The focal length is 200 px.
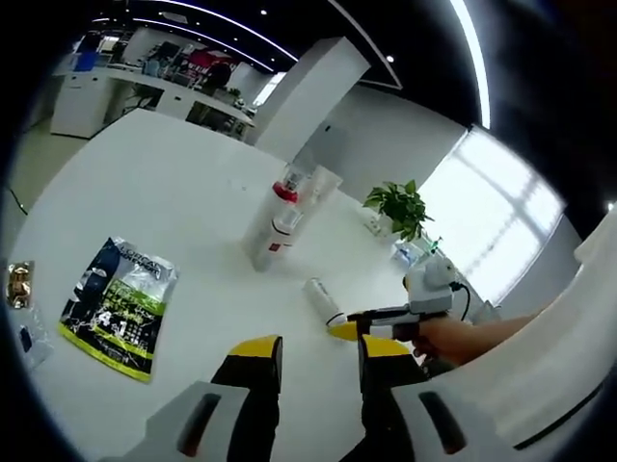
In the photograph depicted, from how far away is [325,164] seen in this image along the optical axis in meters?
3.170

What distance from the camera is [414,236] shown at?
112.4 centimetres

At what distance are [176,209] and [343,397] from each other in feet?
1.311

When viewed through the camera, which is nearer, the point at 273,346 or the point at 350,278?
the point at 273,346

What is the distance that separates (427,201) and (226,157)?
2334 millimetres

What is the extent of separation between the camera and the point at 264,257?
313mm

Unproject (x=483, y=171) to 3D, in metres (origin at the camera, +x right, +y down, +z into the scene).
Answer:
(2.028, -0.885, 1.758)

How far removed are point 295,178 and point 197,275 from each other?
0.199 meters

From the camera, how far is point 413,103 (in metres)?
2.313

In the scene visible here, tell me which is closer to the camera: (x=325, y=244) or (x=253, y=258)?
(x=253, y=258)

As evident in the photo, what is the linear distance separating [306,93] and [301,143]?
29.96 inches

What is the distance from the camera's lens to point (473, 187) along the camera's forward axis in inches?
72.74

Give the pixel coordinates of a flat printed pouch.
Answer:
(116,296)

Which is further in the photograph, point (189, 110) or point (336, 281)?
point (189, 110)

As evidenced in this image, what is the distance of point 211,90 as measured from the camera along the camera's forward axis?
2.250 meters

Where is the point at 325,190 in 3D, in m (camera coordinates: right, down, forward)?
(0.013, -0.089, 0.329)

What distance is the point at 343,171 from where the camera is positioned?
2968mm

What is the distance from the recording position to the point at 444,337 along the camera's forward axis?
0.208 meters
